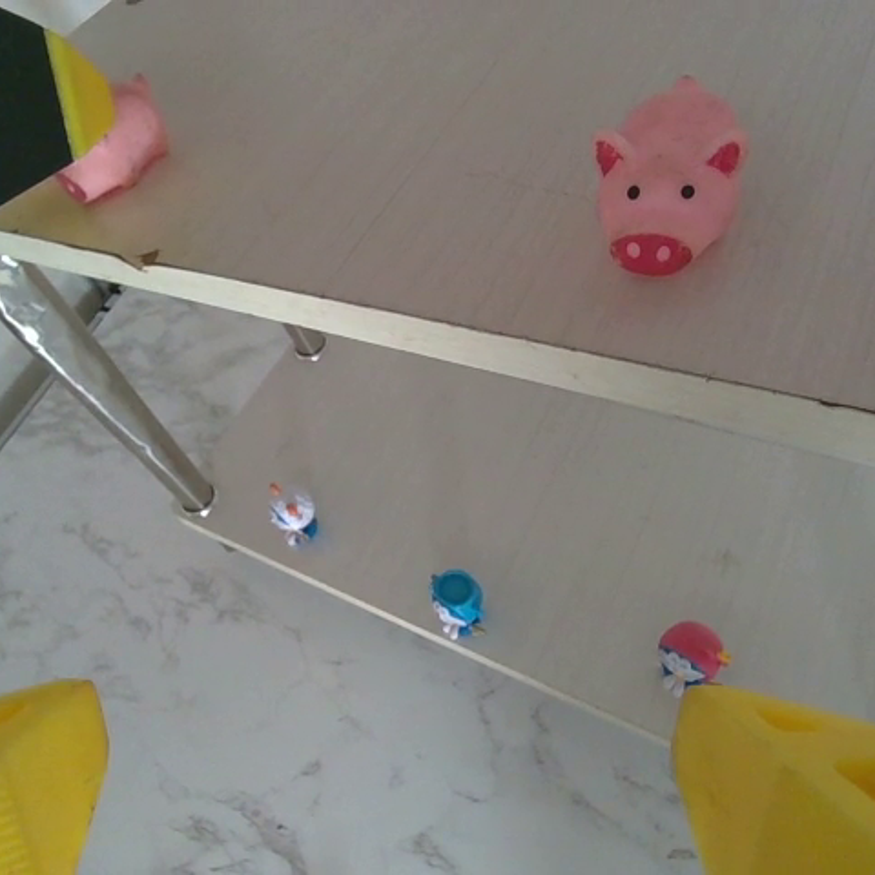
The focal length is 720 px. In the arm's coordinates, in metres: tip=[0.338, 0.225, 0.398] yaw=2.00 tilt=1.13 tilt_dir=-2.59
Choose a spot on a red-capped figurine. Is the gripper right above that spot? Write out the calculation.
Red-capped figurine: pixel (689, 651)
Going straight down, the gripper lands at: (439, 783)
Offset right in the image: about 0.082 m
Offset up in the image: about 0.111 m
Image right, in the arm's axes = (cos(yaw), sin(yaw)) = (cos(2.00), sin(2.00)) = (-0.416, 0.909)
Image up, in the arm's axes = (-sin(yaw), cos(yaw)) = (-0.909, -0.416)
Move = offset right * image right + offset up * image up = 0.082 * (-0.416, 0.909) + 0.111 * (-0.909, -0.416) = (-0.135, 0.028) m
Goal = tip + move = (0.338, 0.225) + (-0.135, 0.028) = (0.203, 0.253) m
Length of the move = sqrt((-0.135)^2 + 0.028^2) = 0.138 m
Lined up (within 0.02 m)? 0.138 >= 0.02, so no
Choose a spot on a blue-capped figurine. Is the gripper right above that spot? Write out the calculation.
Blue-capped figurine: pixel (454, 597)
Going straight down, the gripper lands at: (439, 783)
Offset right in the image: about -0.032 m (as if seen from straight overhead; perspective puts the point's pixel right of the landing spot)
Offset up in the image: about 0.153 m
Image right, in the arm's axes = (cos(yaw), sin(yaw)) = (cos(2.00), sin(2.00)) = (-0.416, 0.909)
Image up, in the arm's axes = (-sin(yaw), cos(yaw)) = (-0.909, -0.416)
Move = offset right * image right + offset up * image up = -0.032 * (-0.416, 0.909) + 0.153 * (-0.909, -0.416) = (-0.126, -0.093) m
Goal = tip + move = (0.338, 0.225) + (-0.126, -0.093) = (0.212, 0.132) m
Length of the move = sqrt((-0.126)^2 + (-0.093)^2) = 0.157 m
Lined up (within 0.02 m)? 0.157 >= 0.02, so no
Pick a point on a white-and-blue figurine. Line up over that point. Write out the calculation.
White-and-blue figurine: pixel (290, 514)
Going straight down, the gripper lands at: (439, 783)
Offset right in the image: about -0.135 m
Offset up in the image: about 0.224 m
Image right, in the arm's axes = (cos(yaw), sin(yaw)) = (cos(2.00), sin(2.00)) = (-0.416, 0.909)
Image up, in the arm's axes = (-sin(yaw), cos(yaw)) = (-0.909, -0.416)
Move = offset right * image right + offset up * image up = -0.135 * (-0.416, 0.909) + 0.224 * (-0.909, -0.416) = (-0.147, -0.216) m
Goal = tip + move = (0.338, 0.225) + (-0.147, -0.216) = (0.191, 0.009) m
Length of the move = sqrt((-0.147)^2 + (-0.216)^2) = 0.261 m
Lined up before the move (within 0.02 m)? 0.261 >= 0.02, so no
